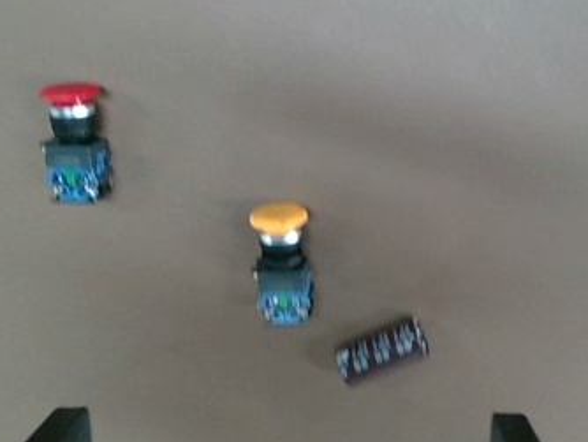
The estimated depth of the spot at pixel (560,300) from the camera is 18.5 in.
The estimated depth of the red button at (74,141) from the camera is 18.2 in.
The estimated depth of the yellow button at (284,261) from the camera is 18.3 in.
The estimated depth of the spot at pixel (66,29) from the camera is 18.2 in.
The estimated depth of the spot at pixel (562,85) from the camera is 16.7 in.
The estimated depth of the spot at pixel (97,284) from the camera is 20.4 in.
